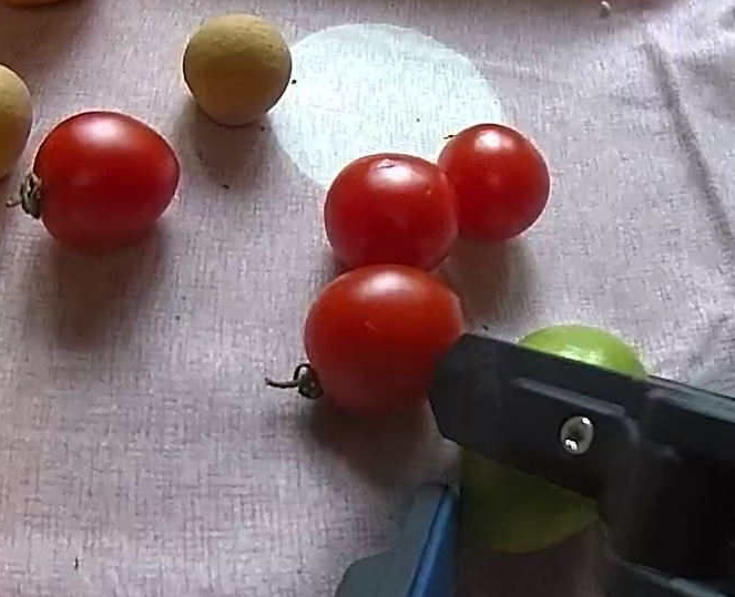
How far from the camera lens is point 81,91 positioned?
0.156m

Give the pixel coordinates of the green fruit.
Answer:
(529, 510)

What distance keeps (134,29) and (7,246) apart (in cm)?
7.3

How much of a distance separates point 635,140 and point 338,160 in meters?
0.090

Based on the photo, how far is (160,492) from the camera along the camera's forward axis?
0.118 metres

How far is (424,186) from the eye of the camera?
136 mm

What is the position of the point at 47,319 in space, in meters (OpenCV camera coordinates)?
(-0.066, 0.003, 0.127)

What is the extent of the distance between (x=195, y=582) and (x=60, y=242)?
68 millimetres

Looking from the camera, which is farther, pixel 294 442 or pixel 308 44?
pixel 308 44

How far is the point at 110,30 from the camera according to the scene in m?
0.168

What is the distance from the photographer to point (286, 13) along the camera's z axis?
7.40 inches

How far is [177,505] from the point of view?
0.117 metres

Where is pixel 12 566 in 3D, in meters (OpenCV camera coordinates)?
(-0.066, 0.044, 0.103)

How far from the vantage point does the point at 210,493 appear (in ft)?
0.392

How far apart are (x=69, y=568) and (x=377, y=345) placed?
6.9cm

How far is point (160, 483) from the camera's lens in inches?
4.66

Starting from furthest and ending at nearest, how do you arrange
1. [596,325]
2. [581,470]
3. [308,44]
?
[308,44] > [596,325] > [581,470]

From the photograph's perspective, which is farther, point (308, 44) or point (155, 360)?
point (308, 44)
